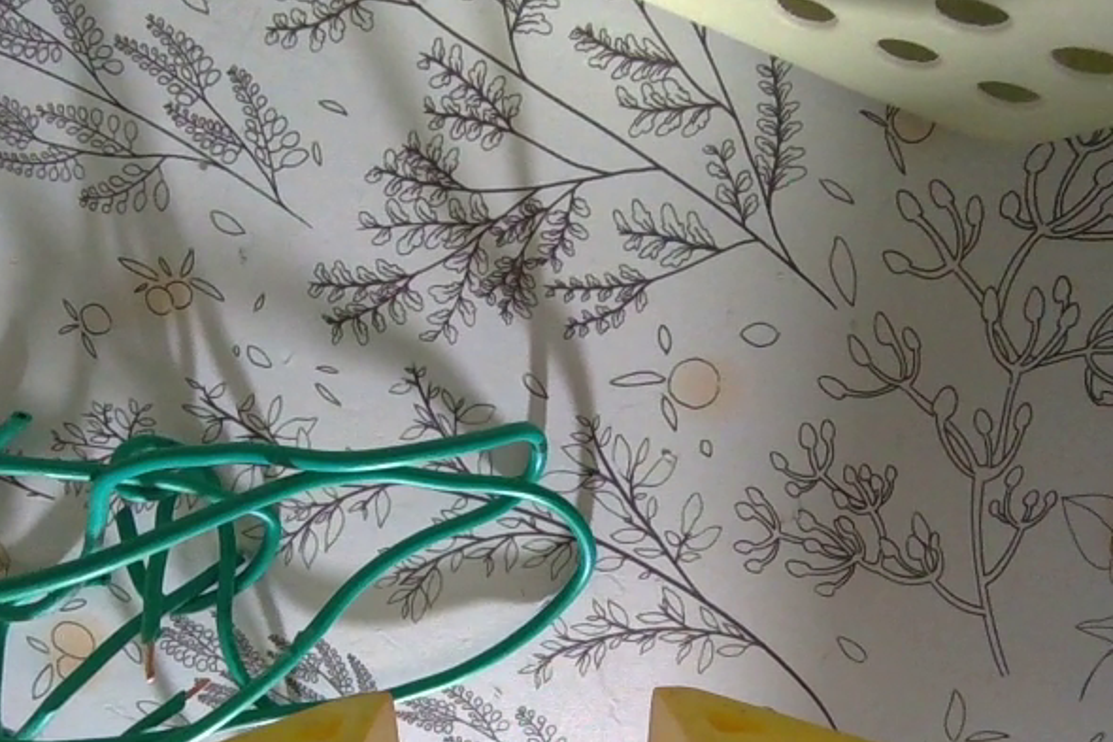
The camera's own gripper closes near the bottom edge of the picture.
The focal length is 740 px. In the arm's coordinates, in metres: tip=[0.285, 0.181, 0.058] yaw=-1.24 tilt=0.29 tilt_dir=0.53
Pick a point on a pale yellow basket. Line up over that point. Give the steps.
Pale yellow basket: at (1010, 67)
Where the gripper would land: (534, 598)
Gap right in the picture ≈ 0.060 m
Gap up in the picture ≈ 0.080 m
Picture right, in the arm's axes = (cos(yaw), sin(yaw)) = (cos(-1.24), sin(-1.24)) = (0.325, -0.946)
Picture up, in the arm's axes = (-sin(yaw), cos(yaw)) = (0.946, 0.325)
Move = gap right × picture right + gap up × picture up = 0.060 × (0.325, -0.946) + 0.080 × (0.946, 0.325) = (0.095, -0.031) m
Goal = tip + move = (0.285, 0.181) + (0.095, -0.031) = (0.380, 0.150) m
Length of the move = √(0.095² + (-0.031)²) = 0.100 m
Lined up already (within 0.02 m)? 0.100 ≥ 0.02, so no
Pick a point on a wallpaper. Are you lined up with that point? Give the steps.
Wallpaper: at (797, 321)
Where the gripper would land: (534, 598)
Gap right in the picture ≈ 0.046 m
Gap up in the picture ≈ 0.050 m
Picture right, in the arm's axes = (cos(yaw), sin(yaw)) = (cos(-1.24), sin(-1.24)) = (0.325, -0.946)
Picture up, in the arm's axes = (-sin(yaw), cos(yaw)) = (0.946, 0.325)
Move = gap right × picture right + gap up × picture up = 0.046 × (0.325, -0.946) + 0.050 × (0.946, 0.325) = (0.062, -0.027) m
Goal = tip + move = (0.285, 0.181) + (0.062, -0.027) = (0.347, 0.154) m
Length of the move = √(0.062² + (-0.027)²) = 0.068 m
Lined up (within 0.02 m)? 0.068 ≥ 0.02, so no
